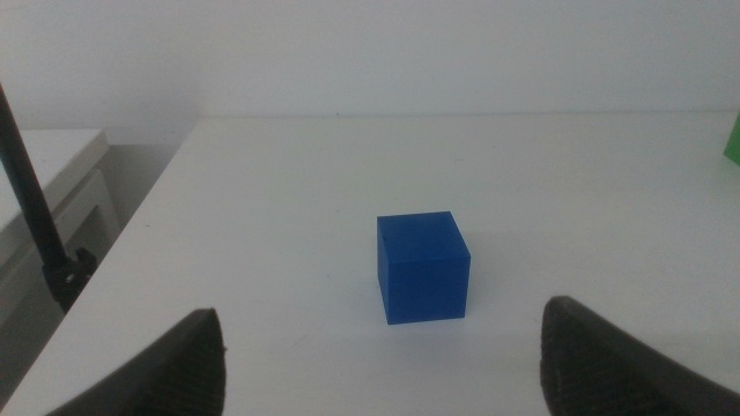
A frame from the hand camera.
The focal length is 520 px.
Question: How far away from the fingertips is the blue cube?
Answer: Approximately 7.6 in

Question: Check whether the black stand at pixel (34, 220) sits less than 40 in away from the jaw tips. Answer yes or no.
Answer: Yes

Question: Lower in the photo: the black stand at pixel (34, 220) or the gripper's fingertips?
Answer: The gripper's fingertips

